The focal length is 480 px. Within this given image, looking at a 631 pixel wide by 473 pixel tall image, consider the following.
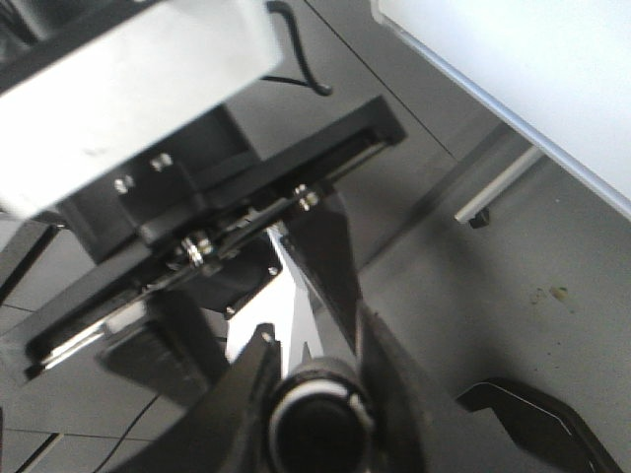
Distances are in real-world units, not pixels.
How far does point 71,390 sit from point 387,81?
101.7 centimetres

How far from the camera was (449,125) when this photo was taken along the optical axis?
3.510 ft

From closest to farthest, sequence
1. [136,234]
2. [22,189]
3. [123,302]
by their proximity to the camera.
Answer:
[22,189] < [136,234] < [123,302]

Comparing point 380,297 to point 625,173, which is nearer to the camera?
point 625,173

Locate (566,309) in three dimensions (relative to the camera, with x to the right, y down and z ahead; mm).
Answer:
(521, 174, 1005)

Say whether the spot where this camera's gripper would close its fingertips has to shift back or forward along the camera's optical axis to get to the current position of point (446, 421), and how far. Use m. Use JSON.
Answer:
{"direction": "back", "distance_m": 0.045}

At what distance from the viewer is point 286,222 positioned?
16.5 cm

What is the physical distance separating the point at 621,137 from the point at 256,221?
0.35 m

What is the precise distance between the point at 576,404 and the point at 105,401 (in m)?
1.09

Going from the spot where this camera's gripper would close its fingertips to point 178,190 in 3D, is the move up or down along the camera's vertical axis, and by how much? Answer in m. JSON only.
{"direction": "up", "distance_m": 0.042}

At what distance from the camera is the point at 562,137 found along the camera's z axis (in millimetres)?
448

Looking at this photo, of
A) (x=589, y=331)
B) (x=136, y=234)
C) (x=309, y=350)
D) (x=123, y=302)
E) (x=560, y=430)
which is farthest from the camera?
(x=589, y=331)

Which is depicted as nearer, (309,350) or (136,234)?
(136,234)

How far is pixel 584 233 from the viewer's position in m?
1.03

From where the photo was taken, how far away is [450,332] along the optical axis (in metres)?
1.14

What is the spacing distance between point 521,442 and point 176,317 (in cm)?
90.5

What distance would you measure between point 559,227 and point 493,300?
0.21 meters

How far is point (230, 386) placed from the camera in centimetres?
8.4

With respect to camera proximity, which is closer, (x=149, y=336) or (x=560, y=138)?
(x=149, y=336)

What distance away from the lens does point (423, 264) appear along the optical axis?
1248 millimetres

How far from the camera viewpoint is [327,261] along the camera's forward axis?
186 millimetres

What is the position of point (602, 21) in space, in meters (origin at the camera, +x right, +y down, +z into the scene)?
(0.208, -0.146, 0.351)

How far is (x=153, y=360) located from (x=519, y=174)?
1.07 metres

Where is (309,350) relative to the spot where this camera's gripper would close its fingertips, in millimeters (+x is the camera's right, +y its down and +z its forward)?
(-7, 108, 425)

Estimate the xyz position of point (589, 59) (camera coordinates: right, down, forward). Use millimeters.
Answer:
(214, -128, 379)

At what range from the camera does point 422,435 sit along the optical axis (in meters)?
0.07

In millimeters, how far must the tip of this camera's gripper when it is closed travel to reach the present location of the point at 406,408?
42
